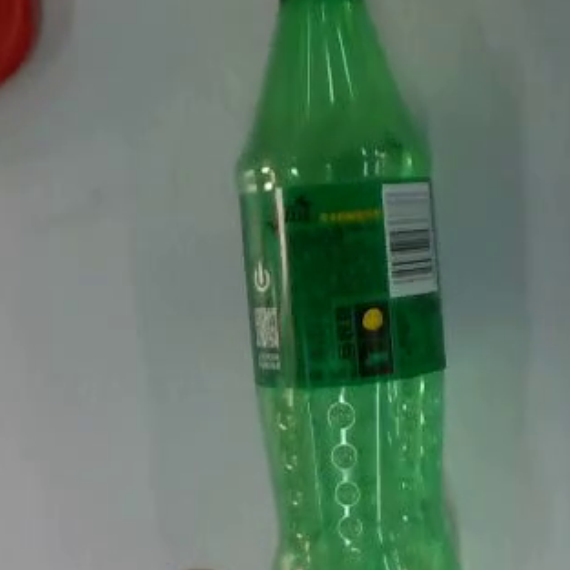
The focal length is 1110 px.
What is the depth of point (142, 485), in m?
0.405
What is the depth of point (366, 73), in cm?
33.4
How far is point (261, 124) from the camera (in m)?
0.337
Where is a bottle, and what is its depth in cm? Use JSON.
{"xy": [332, 168], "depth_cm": 31.9}
